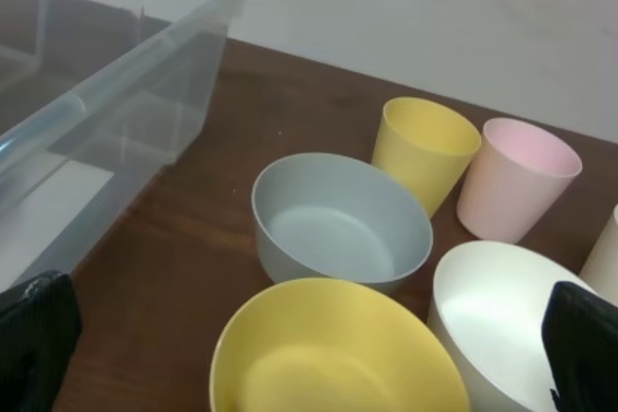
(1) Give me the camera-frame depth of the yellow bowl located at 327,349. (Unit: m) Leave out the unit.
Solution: 0.270
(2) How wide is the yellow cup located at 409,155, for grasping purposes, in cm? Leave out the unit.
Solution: 6.9
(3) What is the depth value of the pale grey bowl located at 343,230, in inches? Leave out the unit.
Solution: 14.2
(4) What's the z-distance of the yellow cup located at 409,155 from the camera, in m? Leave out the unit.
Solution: 0.341
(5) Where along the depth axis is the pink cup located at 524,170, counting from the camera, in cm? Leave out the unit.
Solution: 34.2
